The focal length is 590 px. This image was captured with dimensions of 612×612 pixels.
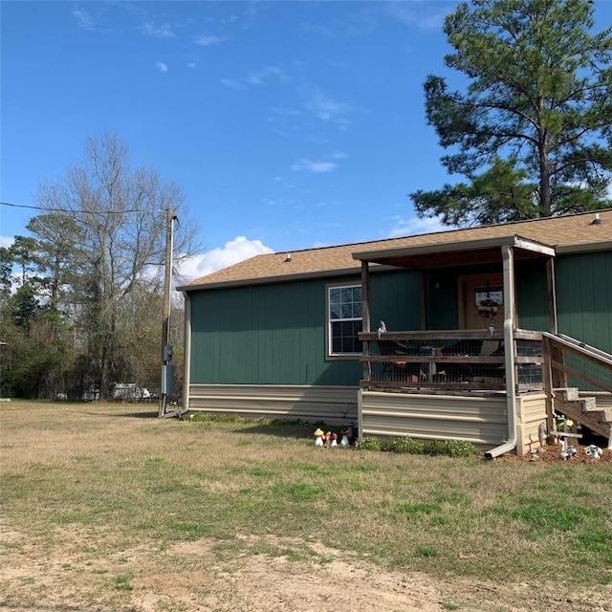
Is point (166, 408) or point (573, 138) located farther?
point (573, 138)

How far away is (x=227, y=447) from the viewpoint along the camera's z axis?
8.76 meters

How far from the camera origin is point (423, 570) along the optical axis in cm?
365

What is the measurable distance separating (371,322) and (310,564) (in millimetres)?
7481

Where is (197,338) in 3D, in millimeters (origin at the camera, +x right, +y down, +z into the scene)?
(-2458, 725, 13453)

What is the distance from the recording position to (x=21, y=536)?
4469 mm

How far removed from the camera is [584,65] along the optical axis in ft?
58.5

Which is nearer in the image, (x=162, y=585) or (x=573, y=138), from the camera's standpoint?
(x=162, y=585)

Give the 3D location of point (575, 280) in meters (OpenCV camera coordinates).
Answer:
(4.05, -0.38, 8.94)

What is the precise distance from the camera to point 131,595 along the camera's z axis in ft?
10.8

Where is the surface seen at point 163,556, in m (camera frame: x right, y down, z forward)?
(-0.95, 1.67, 3.97)

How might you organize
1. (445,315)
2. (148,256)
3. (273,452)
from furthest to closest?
1. (148,256)
2. (445,315)
3. (273,452)

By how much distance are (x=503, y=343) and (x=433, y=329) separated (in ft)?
8.28

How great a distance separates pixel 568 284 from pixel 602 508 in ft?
15.7

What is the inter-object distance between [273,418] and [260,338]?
1.67 metres

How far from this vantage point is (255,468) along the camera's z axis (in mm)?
7016

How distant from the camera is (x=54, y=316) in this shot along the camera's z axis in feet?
99.8

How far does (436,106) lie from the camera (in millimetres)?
19844

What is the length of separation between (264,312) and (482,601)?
9508 mm

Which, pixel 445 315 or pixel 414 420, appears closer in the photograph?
pixel 414 420

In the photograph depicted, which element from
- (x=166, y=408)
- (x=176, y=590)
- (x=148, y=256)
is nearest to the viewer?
(x=176, y=590)

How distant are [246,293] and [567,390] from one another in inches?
270

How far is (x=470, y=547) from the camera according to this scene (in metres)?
4.06
